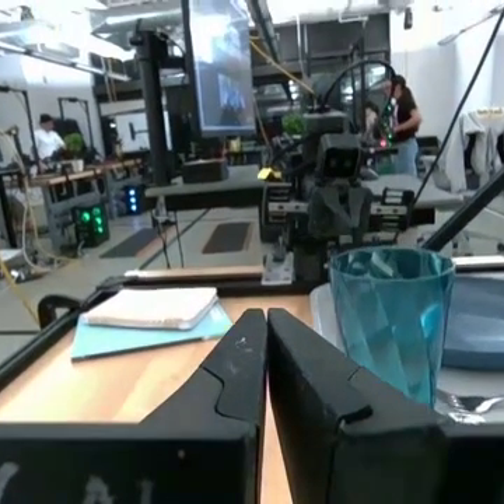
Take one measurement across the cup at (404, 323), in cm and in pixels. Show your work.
Physical span ≈ 7.6 cm
Edge pixels: (336, 313), (444, 330)
Apparent span = sqrt((444 - 336)^2 + (330 - 313)^2) = 109 px
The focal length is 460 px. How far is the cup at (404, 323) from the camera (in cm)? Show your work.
Distance from the camera = focal length * physical span / apparent span = 460 * 7.6 / 109 = 32.1 cm
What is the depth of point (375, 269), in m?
0.37
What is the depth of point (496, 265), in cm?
73.3
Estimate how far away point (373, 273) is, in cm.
37.3
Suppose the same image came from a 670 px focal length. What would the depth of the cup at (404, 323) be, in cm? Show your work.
Distance from the camera = focal length * physical span / apparent span = 670 * 7.6 / 109 = 46.7 cm
